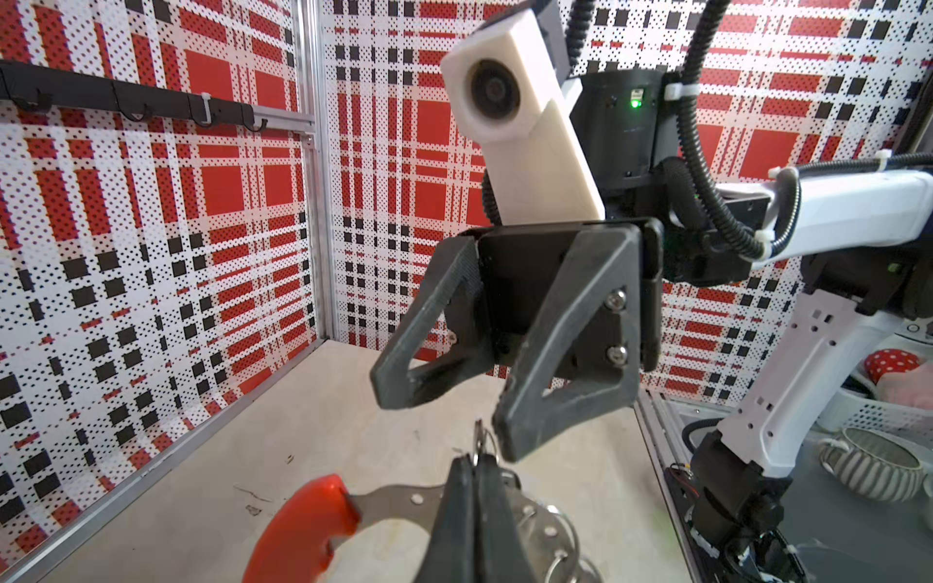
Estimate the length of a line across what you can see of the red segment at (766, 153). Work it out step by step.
Actual span ≈ 6.9 cm
Edges: (748, 147), (788, 161)
Span in the image = sqrt((788 - 748)^2 + (161 - 147)^2) = 42 px
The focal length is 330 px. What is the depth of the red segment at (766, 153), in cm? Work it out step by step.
Distance from the camera = focal length * actual span / span in the image = 330 * 6.9 / 42 = 54.2 cm
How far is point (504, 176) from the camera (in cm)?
15.1
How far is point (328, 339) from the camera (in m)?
0.791
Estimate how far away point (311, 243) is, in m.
0.751
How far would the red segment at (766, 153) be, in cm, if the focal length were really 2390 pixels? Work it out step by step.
Distance from the camera = focal length * actual span / span in the image = 2390 * 6.9 / 42 = 392.6 cm
